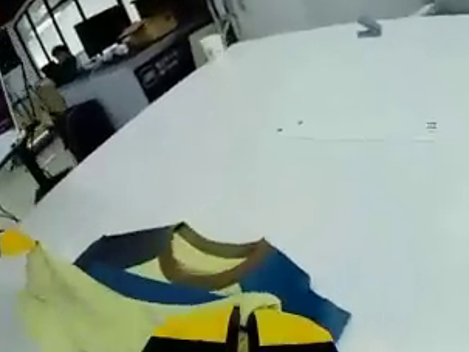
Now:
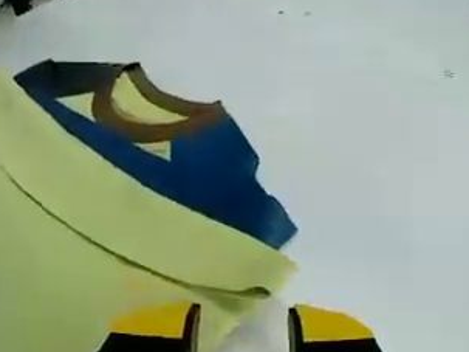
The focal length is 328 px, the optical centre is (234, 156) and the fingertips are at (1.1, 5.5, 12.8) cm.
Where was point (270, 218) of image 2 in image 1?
[328, 316]
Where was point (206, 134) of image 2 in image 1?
[263, 268]
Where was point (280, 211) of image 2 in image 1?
[333, 308]
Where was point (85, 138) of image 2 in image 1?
[167, 299]
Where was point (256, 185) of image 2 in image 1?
[313, 295]
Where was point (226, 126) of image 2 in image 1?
[276, 257]
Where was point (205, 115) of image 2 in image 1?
[257, 253]
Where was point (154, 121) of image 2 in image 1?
[218, 270]
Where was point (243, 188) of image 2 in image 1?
[305, 302]
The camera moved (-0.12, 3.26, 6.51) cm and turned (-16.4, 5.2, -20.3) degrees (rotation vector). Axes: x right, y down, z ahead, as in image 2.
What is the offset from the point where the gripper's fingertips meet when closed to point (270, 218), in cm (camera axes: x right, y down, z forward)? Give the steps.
Match in image 1: (328, 316)
Lens distortion: too large to triangulate
Depth by eye ≈ 18.8 cm
Right of the camera = (x − centre x) × depth ÷ focal length = (270 − 234) × 18.8 ÷ 328 = 2.1 cm
Down from the camera = (y − centre y) × depth ÷ focal length = (218 − 156) × 18.8 ÷ 328 = 3.6 cm
Offset = (right, down, depth) − fingertips = (2.1, 3.6, 18.8) − (1.1, 5.5, 12.8) = (1.0, -1.9, 6.0) cm
Between the fingers? no
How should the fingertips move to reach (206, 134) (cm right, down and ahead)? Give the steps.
Match in image 1: (263, 268)
Lens distortion: too large to triangulate
Depth by eye ≈ 23.7 cm
Right of the camera = (x − centre x) × depth ÷ focal length = (206 − 234) × 23.7 ÷ 328 = -2.0 cm
Down from the camera = (y − centre y) × depth ÷ focal length = (134 − 156) × 23.7 ÷ 328 = -1.6 cm
Offset = (right, down, depth) − fingertips = (-2.0, -1.6, 23.7) − (1.1, 5.5, 12.8) = (-3.1, -7.1, 10.9) cm
Between the fingers? no
